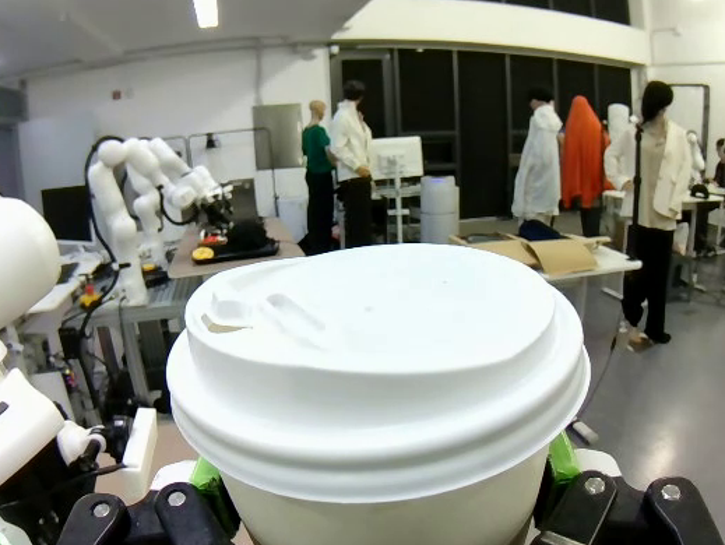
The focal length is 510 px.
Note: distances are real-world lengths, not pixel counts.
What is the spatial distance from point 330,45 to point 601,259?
17.348 feet

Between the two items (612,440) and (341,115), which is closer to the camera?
(612,440)

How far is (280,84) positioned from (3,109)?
3482 mm

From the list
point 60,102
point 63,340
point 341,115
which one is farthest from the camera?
point 60,102

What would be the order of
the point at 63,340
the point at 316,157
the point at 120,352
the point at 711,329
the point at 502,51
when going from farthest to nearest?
the point at 502,51 → the point at 316,157 → the point at 711,329 → the point at 120,352 → the point at 63,340

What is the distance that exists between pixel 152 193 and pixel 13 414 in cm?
267.0

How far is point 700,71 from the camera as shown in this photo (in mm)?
5087

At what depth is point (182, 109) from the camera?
5.878m

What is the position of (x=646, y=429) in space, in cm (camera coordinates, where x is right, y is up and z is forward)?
(141.7, -77.9, 219.1)

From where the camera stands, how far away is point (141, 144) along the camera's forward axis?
2.126m

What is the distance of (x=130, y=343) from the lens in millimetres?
2106

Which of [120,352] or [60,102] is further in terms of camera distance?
[60,102]

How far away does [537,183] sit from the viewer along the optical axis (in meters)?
3.481

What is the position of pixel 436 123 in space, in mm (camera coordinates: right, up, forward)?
(970, 1953, 6466)

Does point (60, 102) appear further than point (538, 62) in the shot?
No

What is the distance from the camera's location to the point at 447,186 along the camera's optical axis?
477.9 cm

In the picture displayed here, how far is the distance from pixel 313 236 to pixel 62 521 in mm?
4949

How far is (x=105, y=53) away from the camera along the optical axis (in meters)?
5.165

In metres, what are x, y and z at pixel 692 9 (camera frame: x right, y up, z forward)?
(4.157, 3.348, 4.856)

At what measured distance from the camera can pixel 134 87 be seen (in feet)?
18.615

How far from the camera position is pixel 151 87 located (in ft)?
18.793

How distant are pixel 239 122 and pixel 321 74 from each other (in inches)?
47.81

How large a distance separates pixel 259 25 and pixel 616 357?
4665 millimetres
